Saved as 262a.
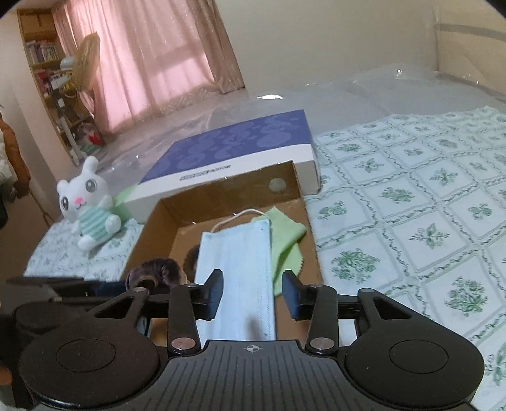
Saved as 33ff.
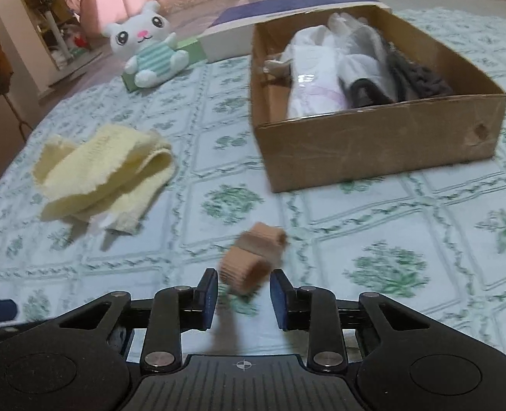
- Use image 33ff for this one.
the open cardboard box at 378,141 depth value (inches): 7.5
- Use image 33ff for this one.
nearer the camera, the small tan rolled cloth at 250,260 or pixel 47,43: small tan rolled cloth at 250,260
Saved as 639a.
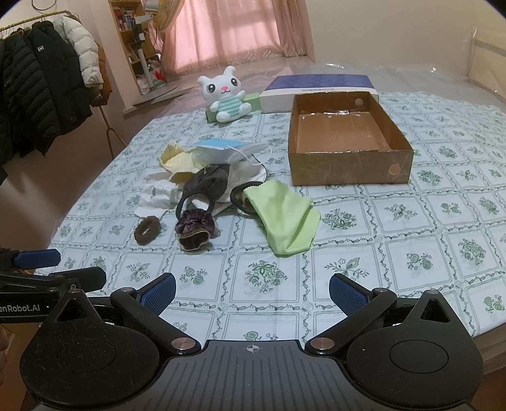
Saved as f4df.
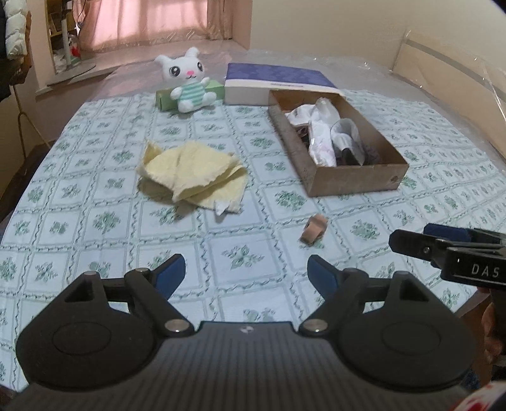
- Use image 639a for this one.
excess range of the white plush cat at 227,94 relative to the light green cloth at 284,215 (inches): 11.8
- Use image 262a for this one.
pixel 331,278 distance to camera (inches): 9.0
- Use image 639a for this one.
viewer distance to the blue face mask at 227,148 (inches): 14.1
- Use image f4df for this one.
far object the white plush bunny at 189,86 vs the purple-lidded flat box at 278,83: purple-lidded flat box
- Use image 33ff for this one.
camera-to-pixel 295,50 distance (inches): 10.7
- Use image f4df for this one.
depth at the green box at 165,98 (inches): 22.4
